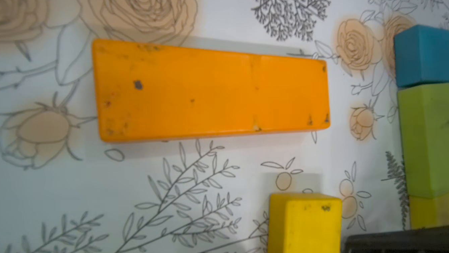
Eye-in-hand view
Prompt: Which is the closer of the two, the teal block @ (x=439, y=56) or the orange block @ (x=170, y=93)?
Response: That would be the orange block.

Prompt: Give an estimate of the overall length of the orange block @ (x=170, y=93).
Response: 86 millimetres or so.

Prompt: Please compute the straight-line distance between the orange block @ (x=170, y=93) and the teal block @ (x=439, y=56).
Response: Approximately 151 millimetres.

